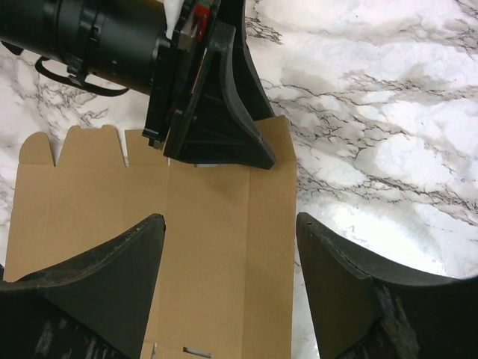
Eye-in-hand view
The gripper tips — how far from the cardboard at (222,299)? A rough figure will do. about 15 centimetres
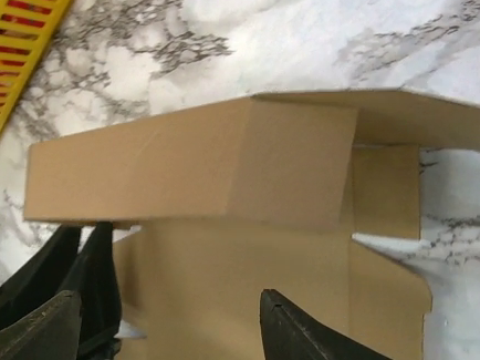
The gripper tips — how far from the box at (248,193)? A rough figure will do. about 5 centimetres
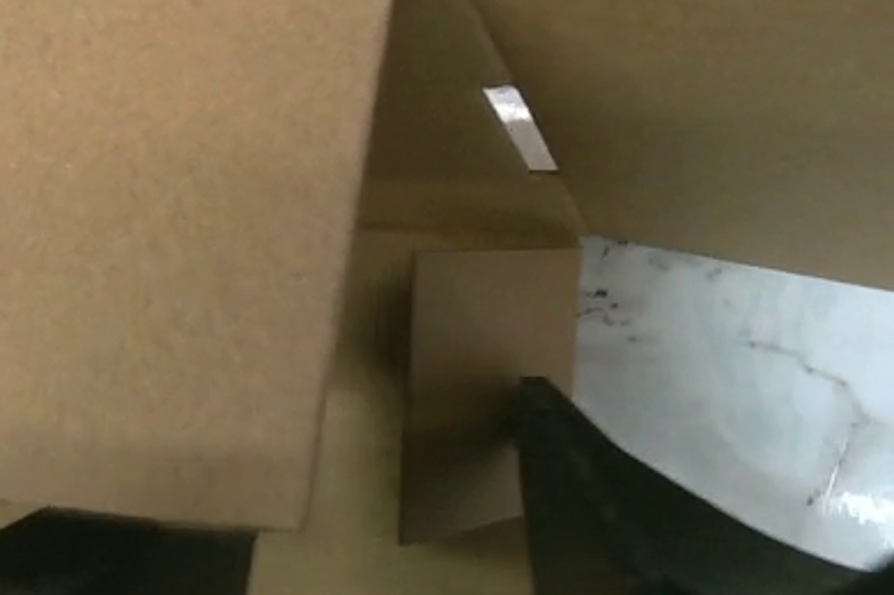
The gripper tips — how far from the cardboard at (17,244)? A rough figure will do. about 8 centimetres
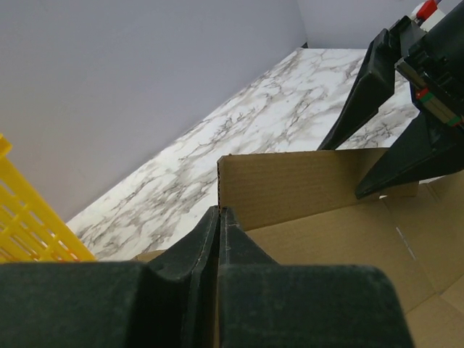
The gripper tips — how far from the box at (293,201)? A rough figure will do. about 7 centimetres
